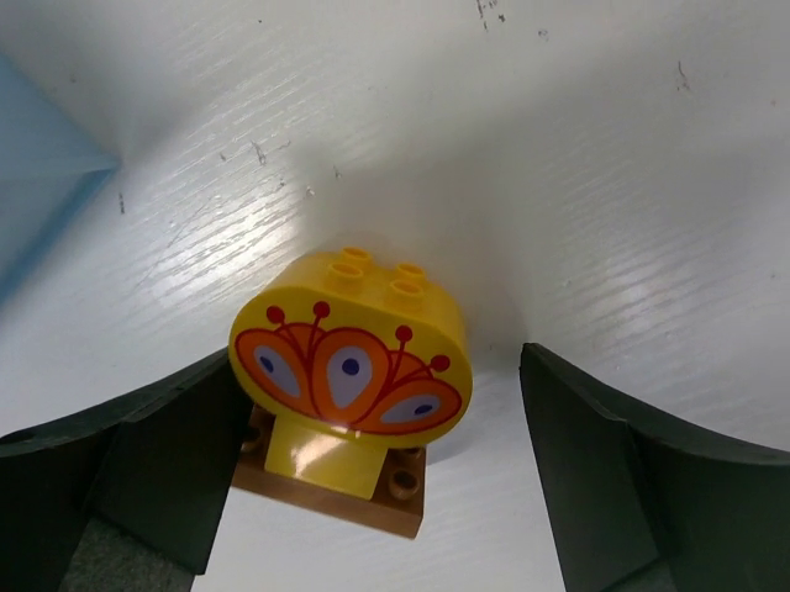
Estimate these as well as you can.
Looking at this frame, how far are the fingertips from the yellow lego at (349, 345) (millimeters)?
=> Around 44 millimetres
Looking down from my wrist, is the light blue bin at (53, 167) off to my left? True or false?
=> True
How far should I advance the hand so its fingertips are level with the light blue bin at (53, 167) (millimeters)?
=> Around 19 millimetres
